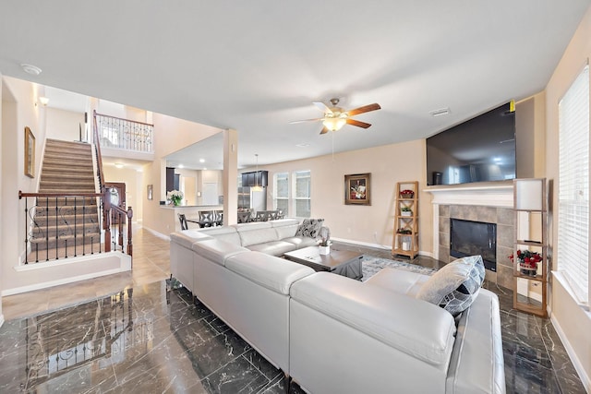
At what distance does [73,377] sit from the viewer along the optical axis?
5.36 ft

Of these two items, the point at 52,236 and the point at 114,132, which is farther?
the point at 114,132

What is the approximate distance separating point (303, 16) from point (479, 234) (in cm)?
416

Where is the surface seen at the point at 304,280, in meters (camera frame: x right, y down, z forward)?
(0.06, 0.54, 1.47)

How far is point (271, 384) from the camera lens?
159cm

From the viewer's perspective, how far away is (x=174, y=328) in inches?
87.7

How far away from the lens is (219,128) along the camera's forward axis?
4.37 metres

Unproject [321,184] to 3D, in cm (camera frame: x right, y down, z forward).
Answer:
(81, -40, 702)

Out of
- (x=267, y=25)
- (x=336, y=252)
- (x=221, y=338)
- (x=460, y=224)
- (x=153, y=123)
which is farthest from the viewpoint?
(x=153, y=123)

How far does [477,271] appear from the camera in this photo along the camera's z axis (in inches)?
59.3

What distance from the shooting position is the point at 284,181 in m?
8.48

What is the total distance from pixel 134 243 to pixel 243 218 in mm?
3053

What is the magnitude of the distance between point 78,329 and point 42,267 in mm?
1691

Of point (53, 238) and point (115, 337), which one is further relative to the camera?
point (53, 238)

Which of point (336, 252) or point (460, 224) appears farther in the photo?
point (460, 224)

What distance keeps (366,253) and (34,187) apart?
6.75 metres

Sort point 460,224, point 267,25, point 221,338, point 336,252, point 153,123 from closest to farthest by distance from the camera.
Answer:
point 267,25
point 221,338
point 336,252
point 460,224
point 153,123

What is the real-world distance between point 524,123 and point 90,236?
7161 mm

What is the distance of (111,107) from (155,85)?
8718 millimetres

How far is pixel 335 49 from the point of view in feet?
6.33

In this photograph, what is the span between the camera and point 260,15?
1571 millimetres

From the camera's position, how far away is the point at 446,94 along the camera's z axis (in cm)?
277

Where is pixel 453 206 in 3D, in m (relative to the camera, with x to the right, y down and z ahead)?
(2.95, 0.17, 4.25)
